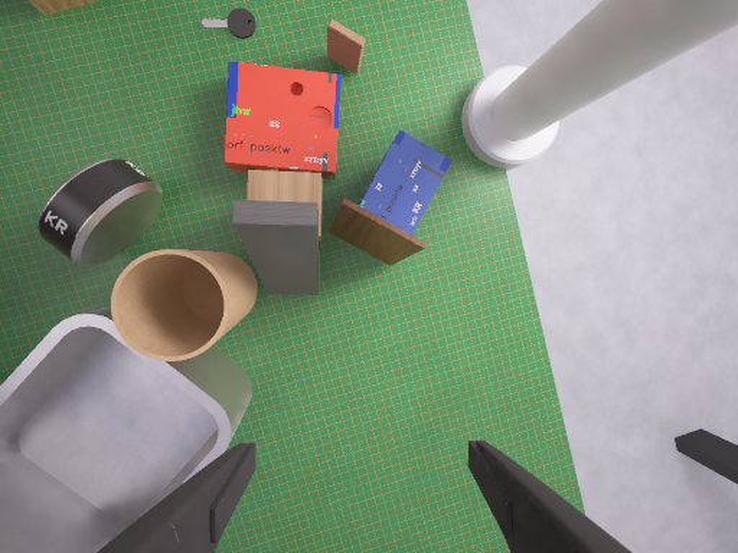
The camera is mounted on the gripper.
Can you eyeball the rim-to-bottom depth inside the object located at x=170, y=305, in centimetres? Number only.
11.4
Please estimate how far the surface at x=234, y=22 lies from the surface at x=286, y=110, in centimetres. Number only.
9.9
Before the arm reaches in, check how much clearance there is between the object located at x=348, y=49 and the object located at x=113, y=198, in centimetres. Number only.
18.4
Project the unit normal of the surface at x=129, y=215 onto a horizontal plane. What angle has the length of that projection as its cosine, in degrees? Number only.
0
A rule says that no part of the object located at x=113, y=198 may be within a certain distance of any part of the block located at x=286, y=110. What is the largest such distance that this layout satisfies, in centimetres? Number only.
5.4
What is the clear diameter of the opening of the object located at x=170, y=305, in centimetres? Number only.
6.5
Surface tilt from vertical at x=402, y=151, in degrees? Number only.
90
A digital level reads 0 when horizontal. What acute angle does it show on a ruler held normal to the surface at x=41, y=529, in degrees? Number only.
0
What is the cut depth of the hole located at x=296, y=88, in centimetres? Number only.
0.9
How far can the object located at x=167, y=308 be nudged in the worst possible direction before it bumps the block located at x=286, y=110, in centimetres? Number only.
7.4
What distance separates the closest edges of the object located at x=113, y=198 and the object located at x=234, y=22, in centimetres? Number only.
13.9
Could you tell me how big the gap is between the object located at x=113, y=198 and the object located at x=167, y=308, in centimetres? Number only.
4.5
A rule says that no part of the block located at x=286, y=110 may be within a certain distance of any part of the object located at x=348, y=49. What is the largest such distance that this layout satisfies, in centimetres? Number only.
1.9
